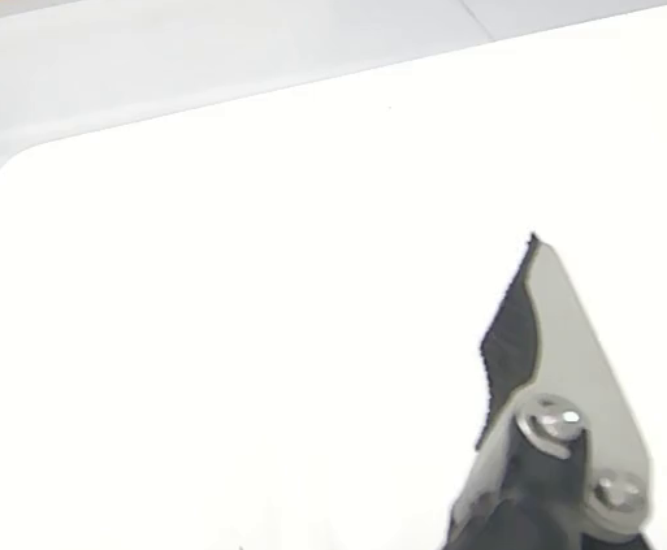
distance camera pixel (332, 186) 0.298 meters
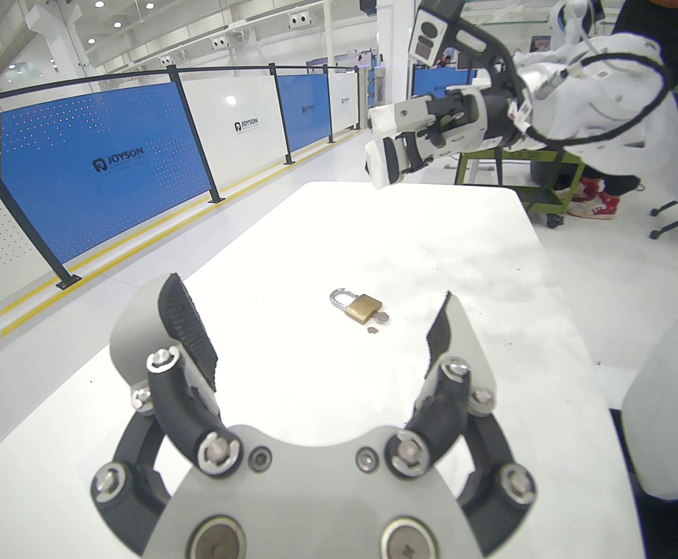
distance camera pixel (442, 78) 4.301 meters
